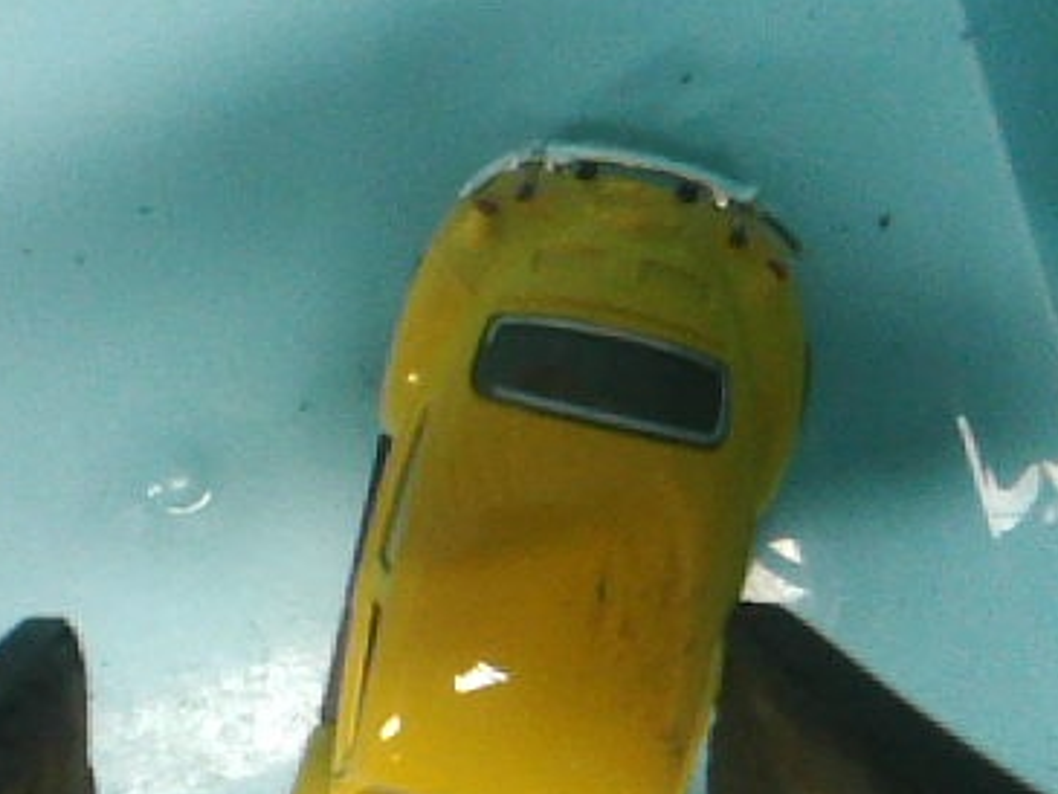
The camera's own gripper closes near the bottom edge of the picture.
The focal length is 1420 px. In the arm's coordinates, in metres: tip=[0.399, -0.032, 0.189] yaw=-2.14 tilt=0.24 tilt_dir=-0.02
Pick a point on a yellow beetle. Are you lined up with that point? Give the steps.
Yellow beetle: pixel (595, 383)
Where the gripper would land: (405, 696)
Offset right in the picture ≈ 0.017 m
Offset up in the picture ≈ 0.030 m
Picture right, in the arm's axes = (cos(yaw), sin(yaw)) = (cos(-2.14), sin(-2.14)) = (-0.539, -0.842)
Picture up, in the arm's axes = (-sin(yaw), cos(yaw)) = (0.842, -0.539)
Move = offset right * picture right + offset up * picture up = 0.017 * (-0.539, -0.842) + 0.030 * (0.842, -0.539) = (0.016, -0.030) m
Goal = tip + move = (0.399, -0.032) + (0.016, -0.030) = (0.415, -0.062) m
Length of the move = sqrt(0.016^2 + (-0.030)^2) = 0.034 m
Lined up (within 0.02 m)? 0.034 >= 0.02, so no
